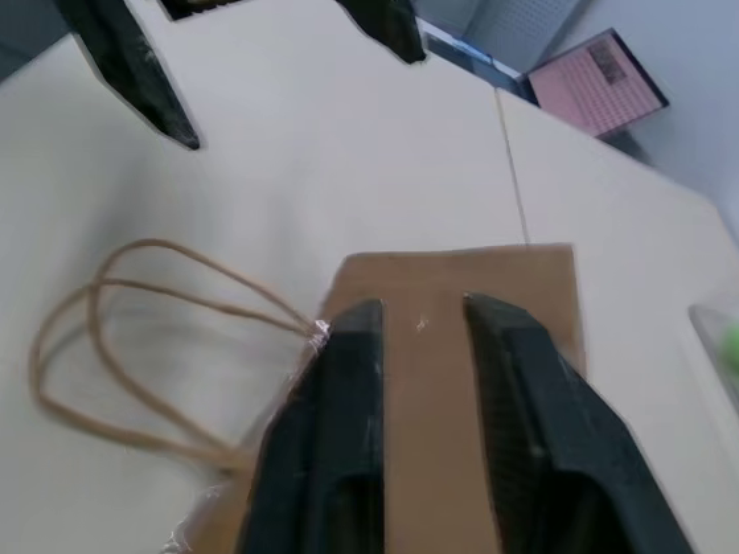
How far away does the spot at (282, 323) sit from the point where this was shot, in inches? A rough figure will do.
Answer:
About 11 inches.
depth of the spot at (575, 79)
In inches, please. A rough figure will do.
Answer:
About 42 inches.
From the camera, how far is the spot at (592, 53), in inches? A rough figure will do.
Answer:
About 42 inches.
